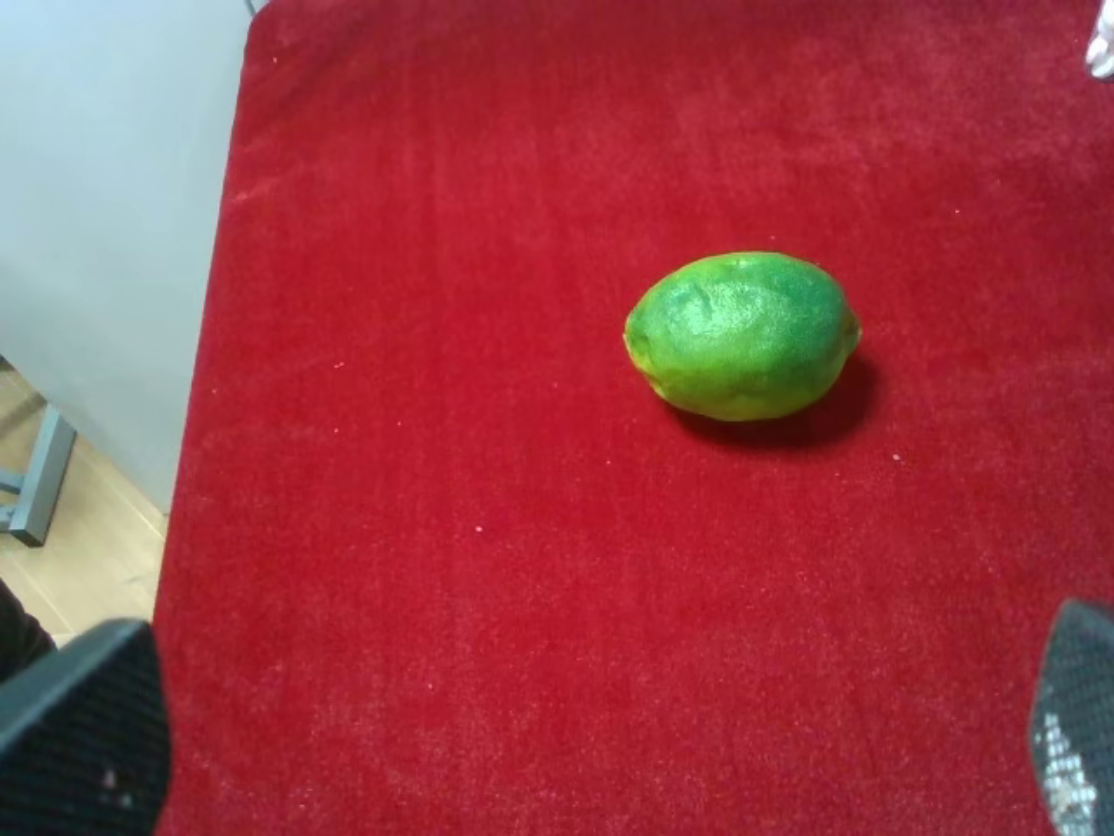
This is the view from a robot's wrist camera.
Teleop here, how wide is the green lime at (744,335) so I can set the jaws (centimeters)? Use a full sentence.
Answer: To fit around the green lime at (744,335), the fingers should spread 7.8 cm.
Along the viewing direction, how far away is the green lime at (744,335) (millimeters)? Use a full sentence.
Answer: From the viewpoint of this photo, the green lime at (744,335) is 380 mm away.
